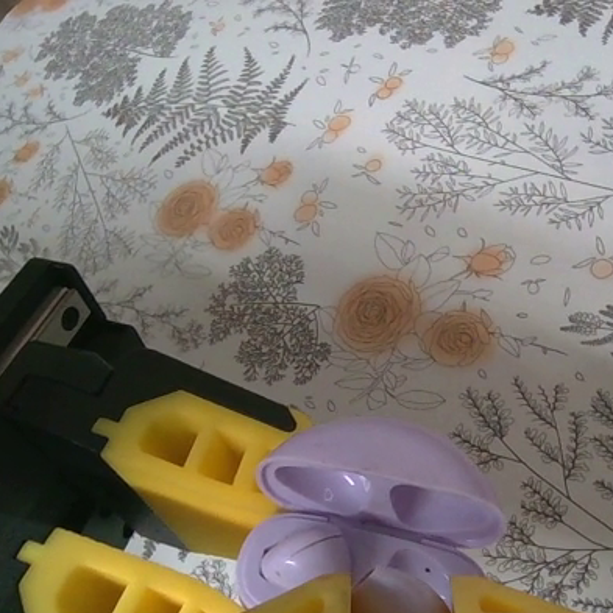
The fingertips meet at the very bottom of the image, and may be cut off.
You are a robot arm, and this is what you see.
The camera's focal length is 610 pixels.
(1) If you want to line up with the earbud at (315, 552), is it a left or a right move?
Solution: left
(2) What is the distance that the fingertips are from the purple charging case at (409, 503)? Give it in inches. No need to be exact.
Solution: approximately 1 inch
